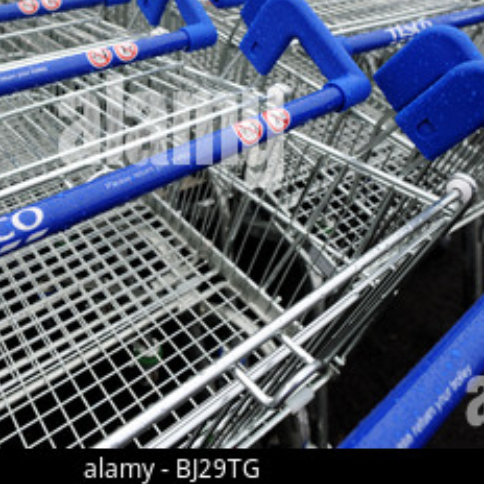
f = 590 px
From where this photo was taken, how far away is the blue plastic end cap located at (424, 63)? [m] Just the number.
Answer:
0.486
